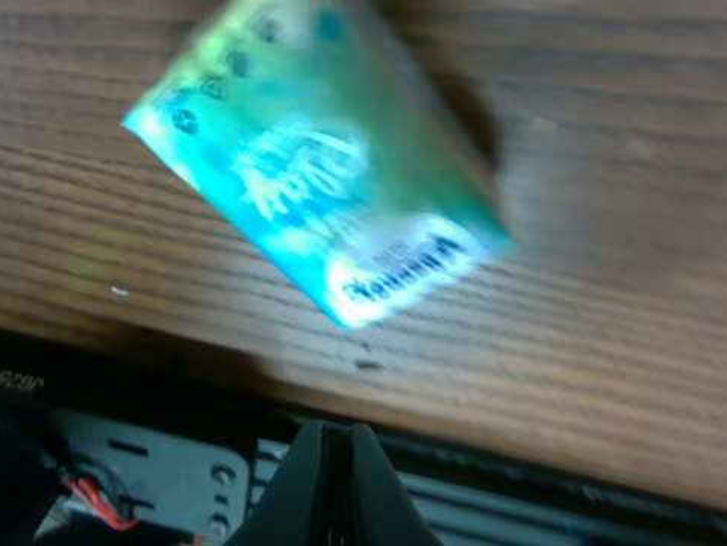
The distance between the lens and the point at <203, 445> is 16 centimeters.
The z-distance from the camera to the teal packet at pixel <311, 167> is 10 centimeters.
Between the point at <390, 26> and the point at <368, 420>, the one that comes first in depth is the point at <390, 26>.
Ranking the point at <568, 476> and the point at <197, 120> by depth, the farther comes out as the point at <568, 476>.
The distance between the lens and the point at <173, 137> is 10 centimeters.
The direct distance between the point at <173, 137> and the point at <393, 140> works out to 4 centimeters.
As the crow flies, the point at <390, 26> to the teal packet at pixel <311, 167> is 4 centimeters.
